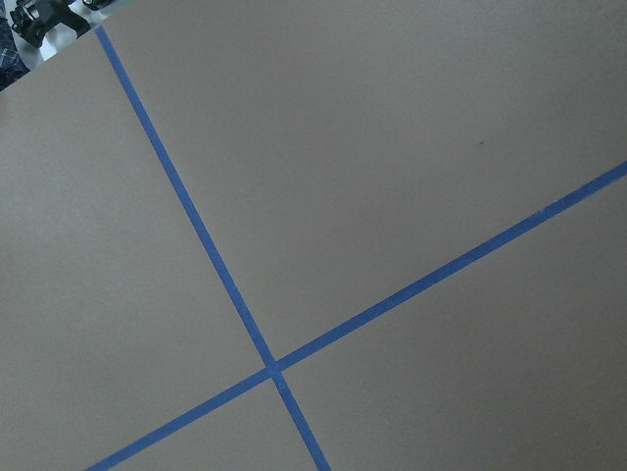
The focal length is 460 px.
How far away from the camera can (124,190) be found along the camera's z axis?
0.45m

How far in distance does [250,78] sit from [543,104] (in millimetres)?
265

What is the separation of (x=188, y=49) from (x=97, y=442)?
0.39 metres

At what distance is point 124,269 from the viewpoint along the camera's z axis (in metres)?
0.44

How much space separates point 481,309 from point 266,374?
0.634 feet

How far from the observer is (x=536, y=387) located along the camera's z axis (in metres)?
0.37

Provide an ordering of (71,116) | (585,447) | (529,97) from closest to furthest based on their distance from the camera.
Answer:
(585,447), (529,97), (71,116)

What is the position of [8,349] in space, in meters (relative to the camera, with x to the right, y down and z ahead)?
(-0.304, 0.111, 0.451)

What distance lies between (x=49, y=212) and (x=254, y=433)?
0.30m

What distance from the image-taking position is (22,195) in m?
0.47

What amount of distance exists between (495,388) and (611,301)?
0.12 metres

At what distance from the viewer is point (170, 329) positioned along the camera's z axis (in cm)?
42.5

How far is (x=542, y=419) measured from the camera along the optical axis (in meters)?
0.36

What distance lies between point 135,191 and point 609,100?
434mm

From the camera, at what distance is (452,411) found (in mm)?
377

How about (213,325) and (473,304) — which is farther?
(213,325)

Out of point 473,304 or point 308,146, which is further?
point 308,146

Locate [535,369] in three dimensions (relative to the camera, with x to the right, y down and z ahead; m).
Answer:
(0.180, 0.106, 0.369)

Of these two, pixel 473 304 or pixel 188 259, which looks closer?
pixel 473 304

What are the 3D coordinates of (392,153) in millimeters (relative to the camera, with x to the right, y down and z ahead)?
(70, -76, 407)

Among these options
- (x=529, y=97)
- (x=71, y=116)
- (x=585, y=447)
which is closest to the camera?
(x=585, y=447)

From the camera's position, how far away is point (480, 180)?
0.39 meters

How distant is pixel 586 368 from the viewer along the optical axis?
36.3 cm
